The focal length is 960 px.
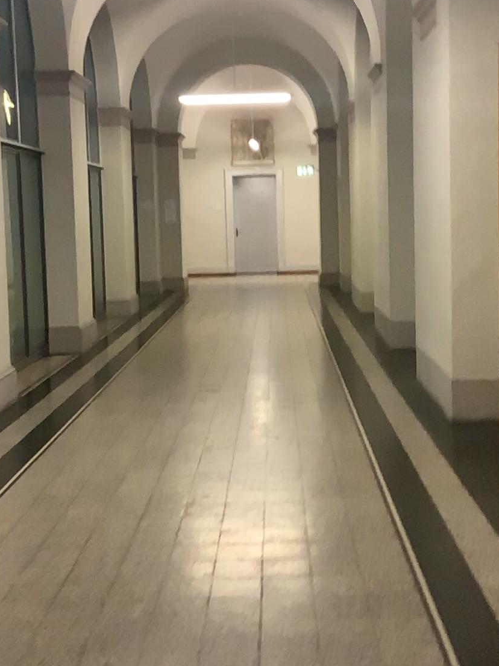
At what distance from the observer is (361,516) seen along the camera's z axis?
458 cm

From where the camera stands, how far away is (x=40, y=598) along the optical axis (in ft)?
12.4

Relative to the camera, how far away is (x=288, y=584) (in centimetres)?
383

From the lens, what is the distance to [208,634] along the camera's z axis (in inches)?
135
